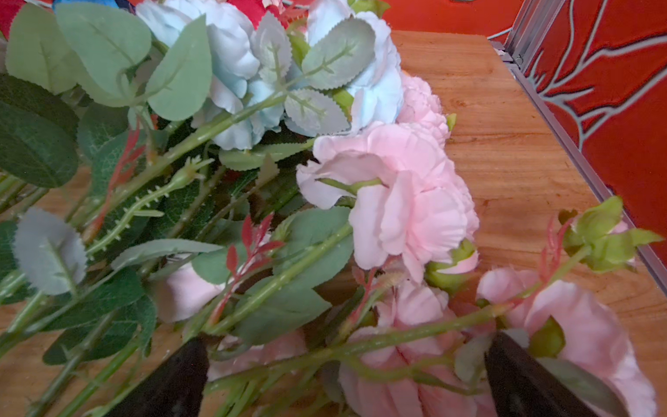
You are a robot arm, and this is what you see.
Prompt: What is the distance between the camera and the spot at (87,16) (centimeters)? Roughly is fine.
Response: Approximately 13 centimeters.

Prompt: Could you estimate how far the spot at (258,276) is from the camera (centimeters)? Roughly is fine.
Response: Approximately 14 centimeters.

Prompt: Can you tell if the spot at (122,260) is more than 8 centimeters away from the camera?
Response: Yes.

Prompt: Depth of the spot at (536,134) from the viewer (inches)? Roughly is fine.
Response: It's 11 inches away.

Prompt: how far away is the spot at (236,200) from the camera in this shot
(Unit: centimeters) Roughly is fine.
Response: Depth: 16 centimeters.

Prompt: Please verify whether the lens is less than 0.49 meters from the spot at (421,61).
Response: Yes.

